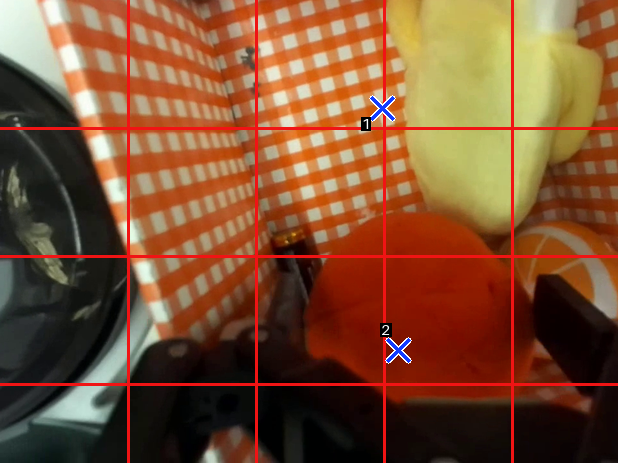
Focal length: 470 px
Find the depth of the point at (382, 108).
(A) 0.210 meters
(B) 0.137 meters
A
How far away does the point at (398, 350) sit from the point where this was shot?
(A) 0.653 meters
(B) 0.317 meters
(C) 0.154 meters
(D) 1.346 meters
C
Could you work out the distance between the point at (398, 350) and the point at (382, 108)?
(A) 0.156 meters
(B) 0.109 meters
B
